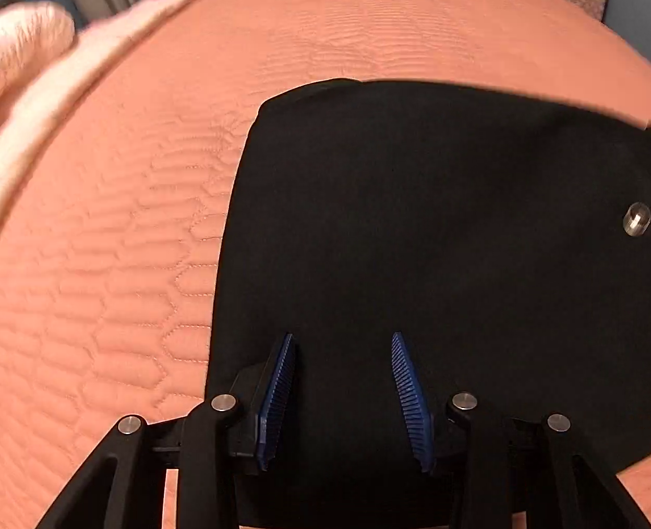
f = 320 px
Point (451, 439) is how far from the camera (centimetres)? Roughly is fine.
7 cm.

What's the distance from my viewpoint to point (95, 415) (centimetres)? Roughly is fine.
16 cm.

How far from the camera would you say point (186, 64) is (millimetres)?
379 mm.

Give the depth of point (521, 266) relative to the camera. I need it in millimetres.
162 mm.

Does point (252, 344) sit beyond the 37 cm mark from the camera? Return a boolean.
False

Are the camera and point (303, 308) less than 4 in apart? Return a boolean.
False

